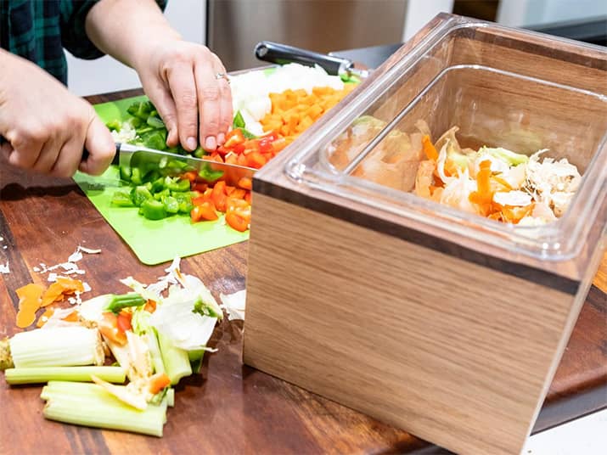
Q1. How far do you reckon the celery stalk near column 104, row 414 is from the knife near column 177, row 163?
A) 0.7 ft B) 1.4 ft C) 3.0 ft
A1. B)

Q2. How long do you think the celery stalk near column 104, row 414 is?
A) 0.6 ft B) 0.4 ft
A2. B)

